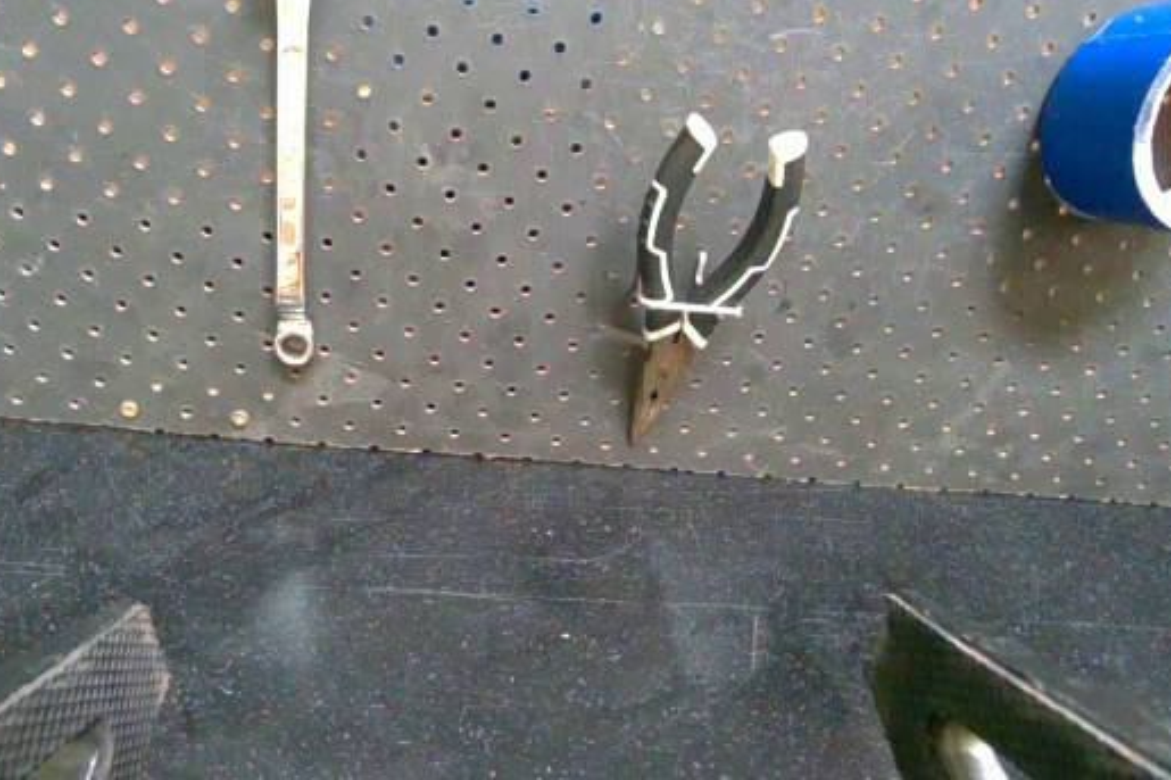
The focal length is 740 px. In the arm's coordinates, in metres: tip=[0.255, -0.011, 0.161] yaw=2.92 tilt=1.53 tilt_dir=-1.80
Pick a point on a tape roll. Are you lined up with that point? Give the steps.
Tape roll: pixel (1142, 105)
Going straight down, the gripper lands: below the image
Error right in the image ≈ 0.226 m
Error up in the image ≈ 0.244 m
Image right, in the arm's axes = (cos(yaw), sin(yaw)) = (cos(2.92), sin(2.92)) = (-0.976, 0.220)
Image up, in the arm's axes = (-sin(yaw), cos(yaw)) = (-0.220, -0.976)
Move = error right · image right + error up · image up = 0.226 · (-0.976, 0.220) + 0.244 · (-0.220, -0.976) = (-0.274, -0.188) m
Target = tip + move = (0.255, -0.011) + (-0.274, -0.188) = (-0.019, -0.199) m
Length of the move = √((-0.274)² + (-0.188)²) = 0.332 m
Lined up (within 0.02 m)? 0.332 ≥ 0.02, so no
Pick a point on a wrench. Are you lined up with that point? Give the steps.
Wrench: pixel (289, 287)
Going straight down, the gripper lands: below the image
Error right in the image ≈ -0.099 m
Error up in the image ≈ 0.232 m
Image right, in the arm's axes = (cos(yaw), sin(yaw)) = (cos(2.92), sin(2.92)) = (-0.976, 0.220)
Image up, in the arm's axes = (-sin(yaw), cos(yaw)) = (-0.220, -0.976)
Move = error right · image right + error up · image up = -0.099 · (-0.976, 0.220) + 0.232 · (-0.220, -0.976) = (0.046, -0.248) m
Target = tip + move = (0.255, -0.011) + (0.046, -0.248) = (0.301, -0.259) m
Length of the move = √(0.046² + (-0.248)²) = 0.252 m
Lined up (within 0.02 m)? 0.252 ≥ 0.02, so no
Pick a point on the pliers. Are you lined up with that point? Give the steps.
Pliers: pixel (678, 326)
Going straight down, the gripper lands: below the image
Error right in the image ≈ 0.071 m
Error up in the image ≈ 0.223 m
Image right, in the arm's axes = (cos(yaw), sin(yaw)) = (cos(2.92), sin(2.92)) = (-0.976, 0.220)
Image up, in the arm's axes = (-sin(yaw), cos(yaw)) = (-0.220, -0.976)
Move = error right · image right + error up · image up = 0.071 · (-0.976, 0.220) + 0.223 · (-0.220, -0.976) = (-0.118, -0.202) m
Target = tip + move = (0.255, -0.011) + (-0.118, -0.202) = (0.137, -0.213) m
Length of the move = √((-0.118)² + (-0.202)²) = 0.234 m
Lined up (within 0.02 m)? 0.234 ≥ 0.02, so no
